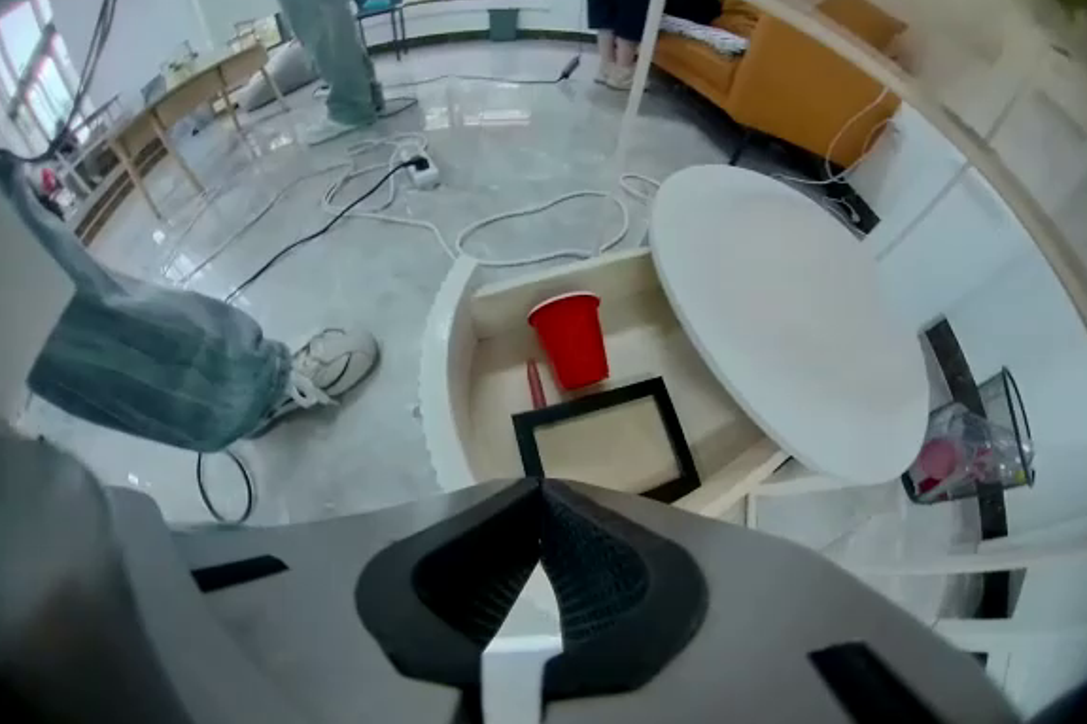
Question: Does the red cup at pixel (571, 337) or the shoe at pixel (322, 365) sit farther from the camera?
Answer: Comparing how far the red cup at pixel (571, 337) and the shoe at pixel (322, 365) are from the camera, the farther is the shoe.

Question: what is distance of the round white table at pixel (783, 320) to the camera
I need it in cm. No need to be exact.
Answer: In this image, the depth of the round white table at pixel (783, 320) is roughly 22 centimetres.

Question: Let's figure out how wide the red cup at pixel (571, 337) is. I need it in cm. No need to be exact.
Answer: Width-wise, the red cup at pixel (571, 337) comes in at 6 centimetres.

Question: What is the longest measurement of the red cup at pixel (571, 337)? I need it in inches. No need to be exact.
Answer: In the real world, the longest dimension of the red cup at pixel (571, 337) is about 4 inches.

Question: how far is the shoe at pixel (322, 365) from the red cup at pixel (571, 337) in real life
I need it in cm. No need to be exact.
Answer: The red cup at pixel (571, 337) and the shoe at pixel (322, 365) sit about 32 centimetres from each other.

